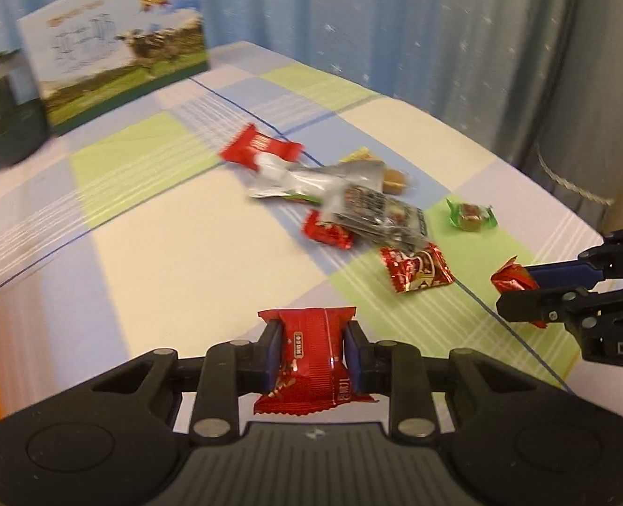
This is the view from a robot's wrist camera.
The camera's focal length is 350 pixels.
need distance the red snack packet at (310,359) to the spot at (499,177)
In inches, please.
11.5 inches
What's the straight distance from the spot at (188,3) over to the spot at (530,319) in inches?
22.7 inches
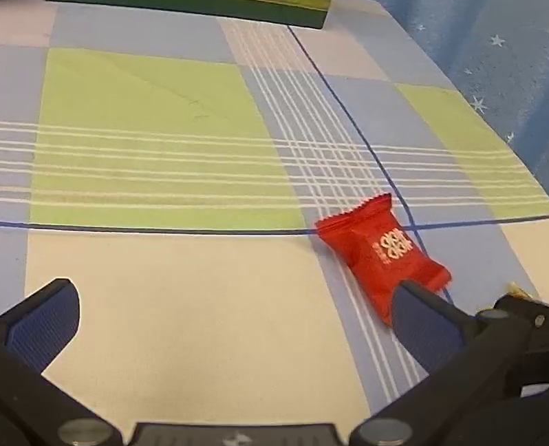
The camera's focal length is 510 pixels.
need distance the spot at (404,149) to the shiny wrapper at (381,259)
In inches, please.
5.6 inches
What's the straight distance from the spot at (434,279) over to the spot at (292,365) in inches?
3.6 inches
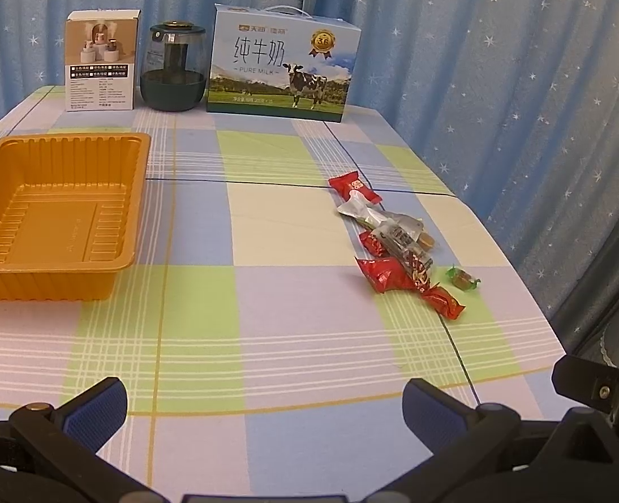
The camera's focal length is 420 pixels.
need distance the milk carton case at (282,65) to the white product box at (99,63)
In inches, please.
13.3 inches
What's the straight distance from the spot at (612,180) over to the small green-wrapped candy at (463,277) in inches?
34.8 inches
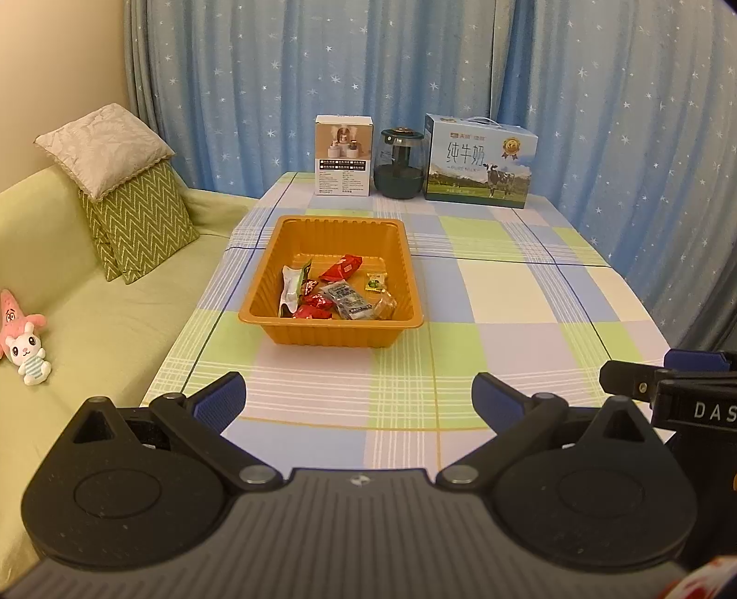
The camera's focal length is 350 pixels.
need distance the green sofa at (103,323) to the small yellow candy at (376,281)
In inches, please.
36.1 inches
What's the straight distance from the blue milk carton at (479,159) over to the grey packet at (348,301) in inches?
21.2 inches
